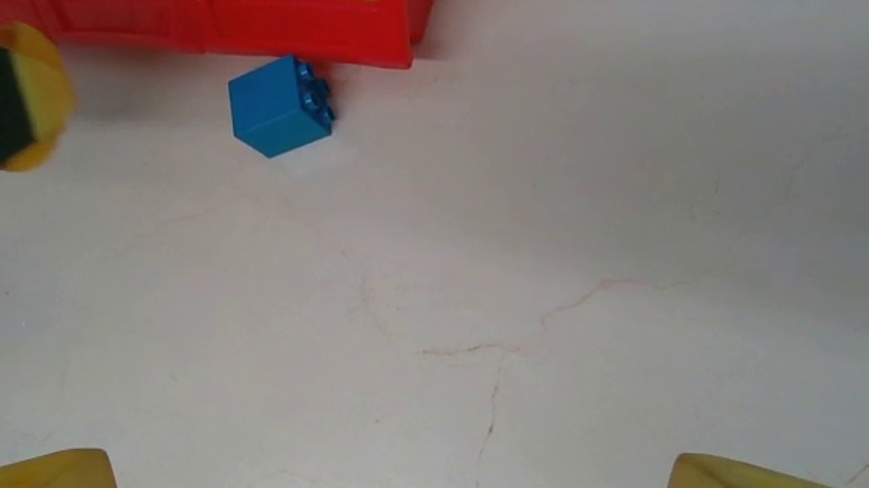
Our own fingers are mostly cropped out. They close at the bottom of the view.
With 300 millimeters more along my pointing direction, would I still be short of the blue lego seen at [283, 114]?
no
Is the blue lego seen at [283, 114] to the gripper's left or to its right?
left
